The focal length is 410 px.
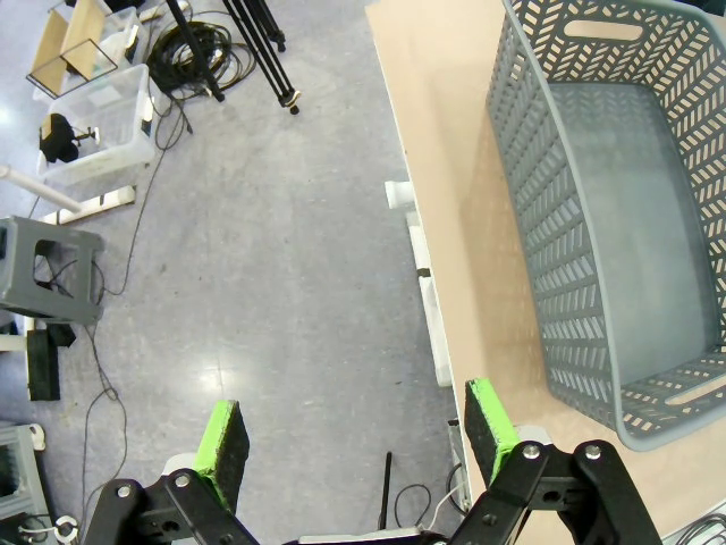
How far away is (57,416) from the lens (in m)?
1.240

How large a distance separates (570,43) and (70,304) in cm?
146.2

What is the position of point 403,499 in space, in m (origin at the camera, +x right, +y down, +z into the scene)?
(0.124, 0.659, 1.090)

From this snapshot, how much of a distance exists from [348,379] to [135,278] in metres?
0.812

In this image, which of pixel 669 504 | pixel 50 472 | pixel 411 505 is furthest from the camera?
pixel 50 472

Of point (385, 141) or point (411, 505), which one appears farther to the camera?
point (385, 141)

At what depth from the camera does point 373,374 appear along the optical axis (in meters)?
1.157

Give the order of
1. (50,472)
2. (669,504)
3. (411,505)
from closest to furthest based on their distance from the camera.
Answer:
(669,504), (411,505), (50,472)

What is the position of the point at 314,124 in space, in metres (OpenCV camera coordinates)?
(-0.155, -0.504, 1.299)

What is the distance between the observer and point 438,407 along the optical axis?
1.126m

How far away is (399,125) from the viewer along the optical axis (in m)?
0.340

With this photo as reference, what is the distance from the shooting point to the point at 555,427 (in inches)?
11.57

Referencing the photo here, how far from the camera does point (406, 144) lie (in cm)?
33.6

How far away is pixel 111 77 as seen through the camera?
1247 millimetres

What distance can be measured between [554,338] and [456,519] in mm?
1064

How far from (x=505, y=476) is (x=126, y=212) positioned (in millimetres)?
1552

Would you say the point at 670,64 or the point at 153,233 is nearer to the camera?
the point at 670,64

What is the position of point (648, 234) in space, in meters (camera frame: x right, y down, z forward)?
(0.258, -0.037, 0.305)

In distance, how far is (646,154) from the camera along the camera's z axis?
315 millimetres

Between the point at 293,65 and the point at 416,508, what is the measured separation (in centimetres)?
153.3

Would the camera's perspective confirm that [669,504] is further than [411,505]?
No

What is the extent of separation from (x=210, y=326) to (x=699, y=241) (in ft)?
4.071

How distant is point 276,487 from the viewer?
3.702 feet
